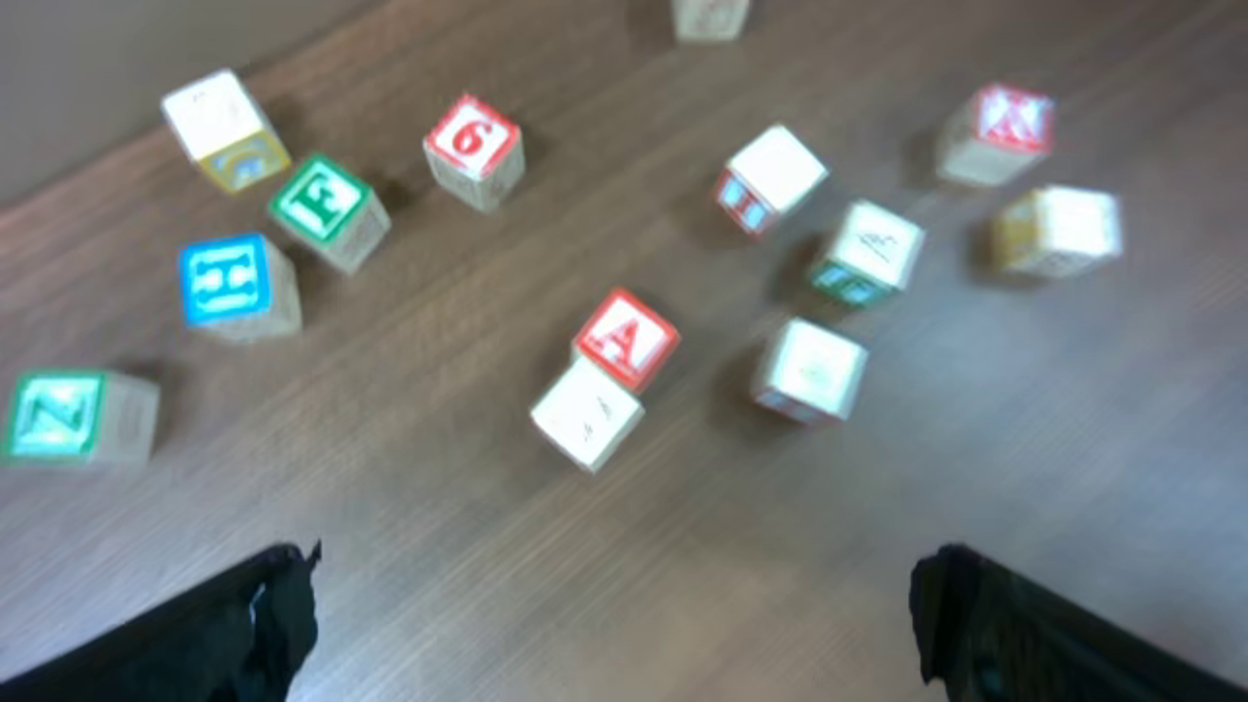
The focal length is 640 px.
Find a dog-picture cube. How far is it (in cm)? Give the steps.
Location: (240, 289)
Edge pixels: (230, 239), (248, 341)
Apparent size = sqrt((248 - 230)^2 + (341 - 239)^2) = 104 px
Real size ≈ 4.0 cm
Distance from the camera = focal length * real size / apparent size = 640 * 4.0 / 104 = 24.6 cm
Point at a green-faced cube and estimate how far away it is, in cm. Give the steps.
Location: (864, 266)
Edge pixels: (846, 303), (891, 212)
Apparent size = sqrt((891 - 846)^2 + (303 - 212)^2) = 102 px
Real size ≈ 4.2 cm
Distance from the camera = focal length * real size / apparent size = 640 * 4.2 / 102 = 26.4 cm
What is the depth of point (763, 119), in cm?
30.5
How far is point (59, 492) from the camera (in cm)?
24.1
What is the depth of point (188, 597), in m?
0.074
